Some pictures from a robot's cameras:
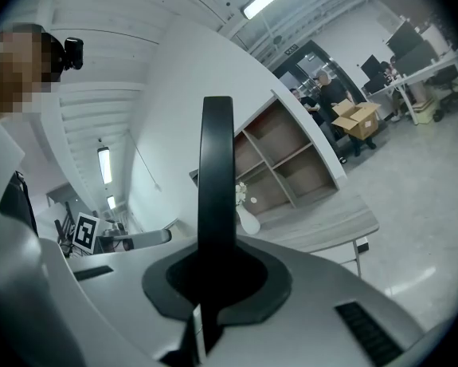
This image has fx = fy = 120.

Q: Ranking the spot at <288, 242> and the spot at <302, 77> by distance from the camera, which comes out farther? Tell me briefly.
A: That would be the spot at <302, 77>.
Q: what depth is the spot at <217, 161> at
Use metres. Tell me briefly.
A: 0.08 m, roughly.
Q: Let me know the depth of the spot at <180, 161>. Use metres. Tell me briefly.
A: 1.22 m from the camera.
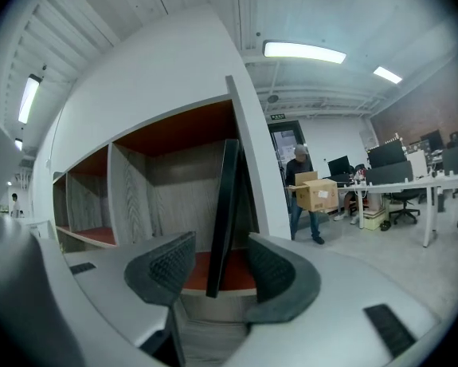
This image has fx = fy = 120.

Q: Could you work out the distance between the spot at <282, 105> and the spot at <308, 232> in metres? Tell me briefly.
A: Somewhere around 2.88 m.
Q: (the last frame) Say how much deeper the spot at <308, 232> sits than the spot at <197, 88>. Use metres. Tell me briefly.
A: 1.83 m more distance.
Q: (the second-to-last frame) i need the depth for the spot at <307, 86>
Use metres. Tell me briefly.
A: That's 2.19 m.
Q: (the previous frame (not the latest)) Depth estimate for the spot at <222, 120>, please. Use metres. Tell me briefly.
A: 0.08 m.
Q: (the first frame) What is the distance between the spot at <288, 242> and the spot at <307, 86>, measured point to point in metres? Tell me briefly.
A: I get 3.60 m.
